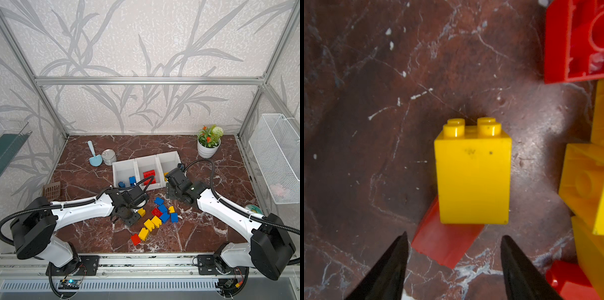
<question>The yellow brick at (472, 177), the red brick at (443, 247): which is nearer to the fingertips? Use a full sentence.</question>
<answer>Comparing the yellow brick at (472, 177) with the red brick at (443, 247), the fingertips are nearer to the red brick.</answer>
